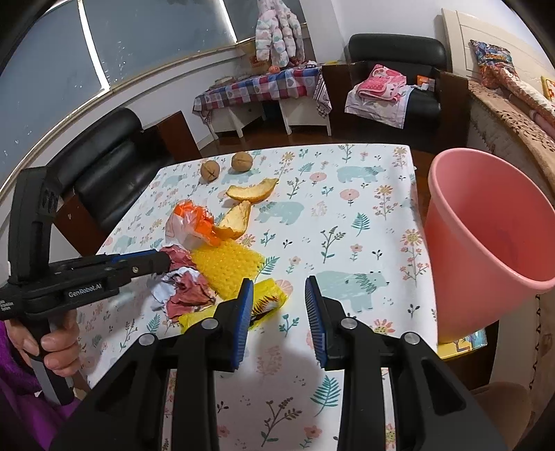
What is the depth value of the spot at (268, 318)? Approximately 16.7 centimeters
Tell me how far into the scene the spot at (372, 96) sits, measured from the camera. Approximately 96.0 centimeters
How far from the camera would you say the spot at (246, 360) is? Approximately 14.3 centimeters
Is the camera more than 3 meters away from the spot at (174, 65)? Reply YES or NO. NO
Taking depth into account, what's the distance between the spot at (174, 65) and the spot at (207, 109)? Approximately 58.1 centimeters
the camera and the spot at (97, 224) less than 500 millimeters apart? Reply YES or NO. NO
